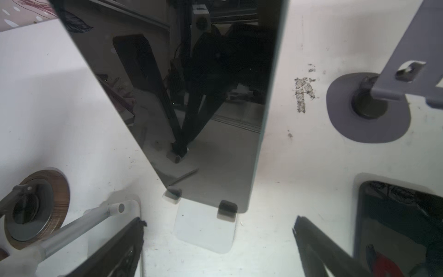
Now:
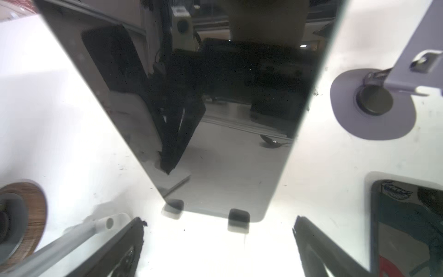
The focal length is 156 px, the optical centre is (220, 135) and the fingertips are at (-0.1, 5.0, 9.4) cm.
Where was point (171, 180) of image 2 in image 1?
[179, 171]
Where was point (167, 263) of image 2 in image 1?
[168, 244]
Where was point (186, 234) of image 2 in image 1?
[182, 218]
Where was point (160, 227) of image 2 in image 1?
[161, 210]
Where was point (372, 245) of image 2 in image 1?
[356, 239]
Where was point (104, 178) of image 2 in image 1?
[117, 169]
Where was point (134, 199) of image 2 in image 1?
[142, 188]
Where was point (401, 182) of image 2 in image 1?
[391, 184]
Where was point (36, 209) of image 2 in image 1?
[61, 193]
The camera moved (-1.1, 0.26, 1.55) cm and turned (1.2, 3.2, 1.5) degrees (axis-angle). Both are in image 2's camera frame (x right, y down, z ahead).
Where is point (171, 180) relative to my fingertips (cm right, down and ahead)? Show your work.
In image 1: (179, 171)
Lens distortion: small
With the camera's turn undone = (179, 171) rotated by (-1.2, -3.2, -1.5) degrees = (170, 176)
Parallax in y = 176 - 180 = -4 px, too small to triangulate
Estimated depth ≈ 8.8 cm
Right of the camera ≈ -2.8 cm
Down from the camera ≈ 2.3 cm
From the fingertips = (right, down, depth) - fingertips = (-2.8, 2.3, 8.8) - (-0.1, 5.0, 9.4) = (-2.7, -2.7, -0.6) cm
Is that point where the fingertips would close? no
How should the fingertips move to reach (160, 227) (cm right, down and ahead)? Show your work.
In image 1: (161, 210)
Lens distortion: small
With the camera's turn undone = (161, 210) rotated by (-1.2, -3.2, -1.5) degrees = (152, 218)
Parallax in y = 218 - 227 = -9 px, too small to triangulate
Estimated depth ≈ 16.3 cm
Right of the camera ≈ -6.4 cm
Down from the camera ≈ 9.0 cm
From the fingertips = (right, down, depth) - fingertips = (-6.4, 9.0, 16.3) - (-0.1, 5.0, 9.4) = (-6.3, 4.0, 6.9) cm
Is that point where the fingertips would close? no
